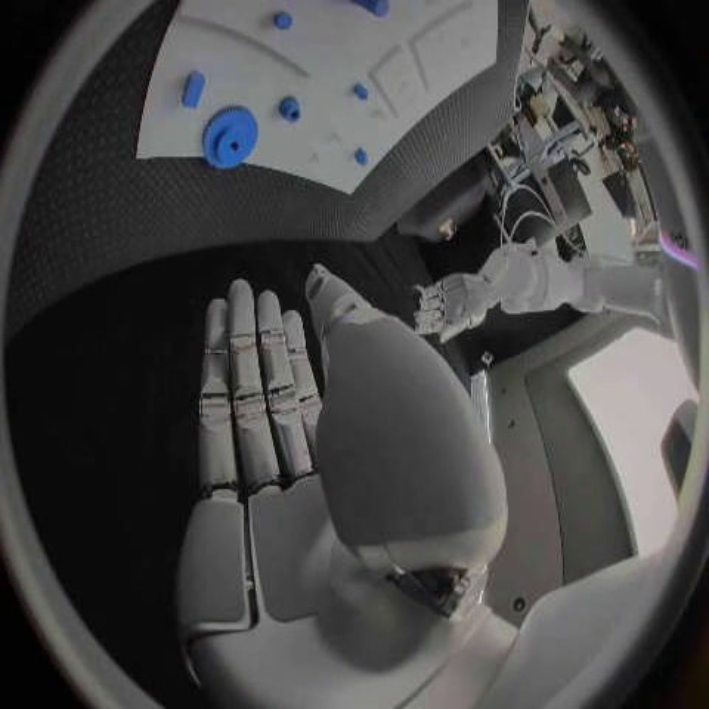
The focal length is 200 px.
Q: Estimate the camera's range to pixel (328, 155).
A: Around 25.6 centimeters
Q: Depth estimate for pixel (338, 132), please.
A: Around 22.2 centimeters
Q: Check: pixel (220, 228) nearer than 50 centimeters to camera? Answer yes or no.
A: Yes
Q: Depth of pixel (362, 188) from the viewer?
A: Around 40.0 centimeters
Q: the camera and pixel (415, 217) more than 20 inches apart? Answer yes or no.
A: Yes
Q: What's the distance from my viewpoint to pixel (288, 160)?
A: Around 22.2 centimeters
